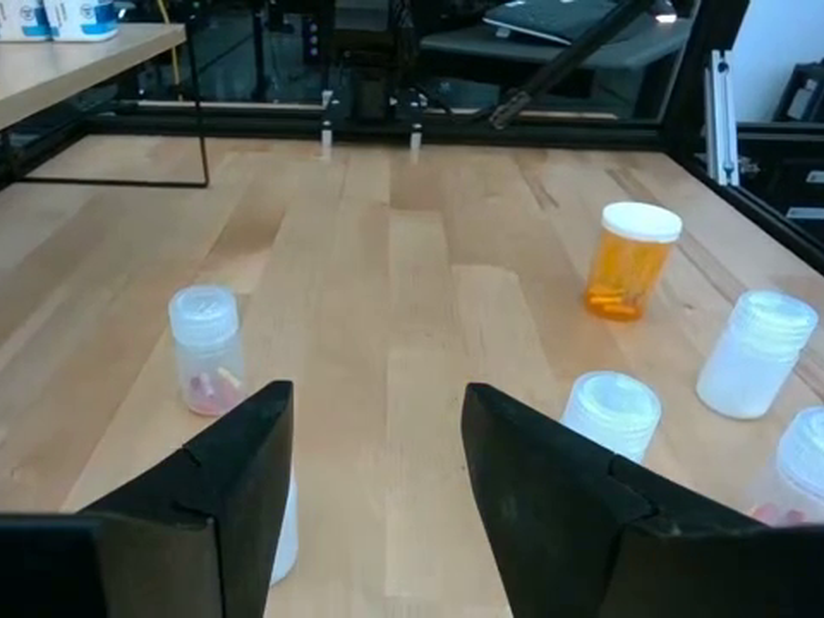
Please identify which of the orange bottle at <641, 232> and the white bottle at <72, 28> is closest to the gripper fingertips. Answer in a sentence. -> The fingertips lie closer to one of the orange bottle at <641, 232> and the white bottle at <72, 28>: the orange bottle.
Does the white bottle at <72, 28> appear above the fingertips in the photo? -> Yes.
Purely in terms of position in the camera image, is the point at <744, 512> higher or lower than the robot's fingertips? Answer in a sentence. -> The point at <744, 512> is lower in the camera image.
